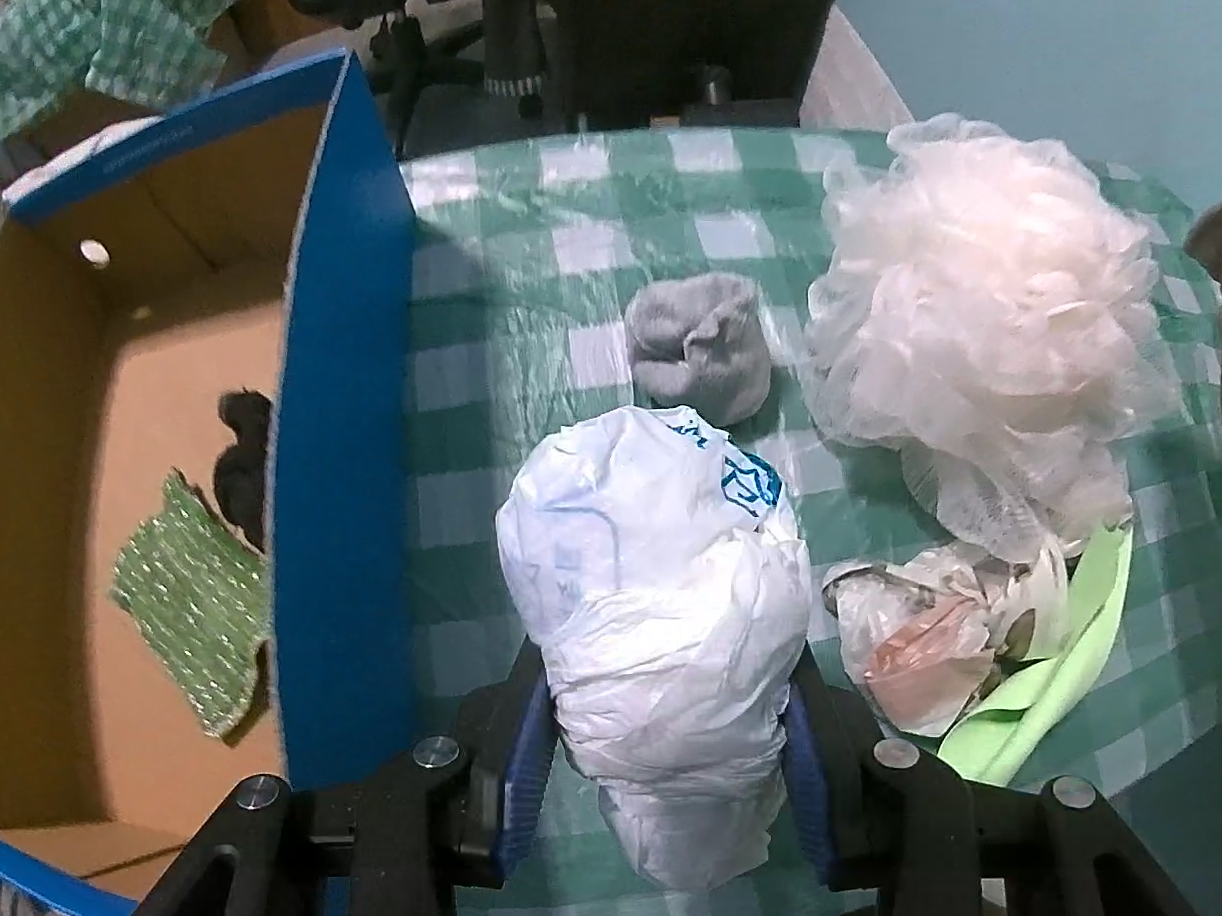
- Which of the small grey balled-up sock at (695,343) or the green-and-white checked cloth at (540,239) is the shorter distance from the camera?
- The small grey balled-up sock, it seems.
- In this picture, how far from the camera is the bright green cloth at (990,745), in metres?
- 0.192 m from the camera.
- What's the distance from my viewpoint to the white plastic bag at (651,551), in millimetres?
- About 88 mm.
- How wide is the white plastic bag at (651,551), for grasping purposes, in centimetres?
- That'd be about 4.2 cm.
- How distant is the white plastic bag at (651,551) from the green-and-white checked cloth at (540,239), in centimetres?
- Best guess: 23.1 cm.
